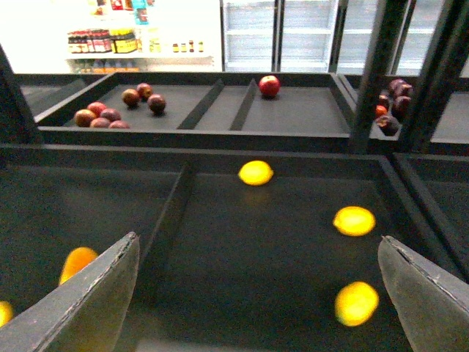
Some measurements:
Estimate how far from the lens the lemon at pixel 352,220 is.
64 cm
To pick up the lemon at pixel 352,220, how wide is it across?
9 cm
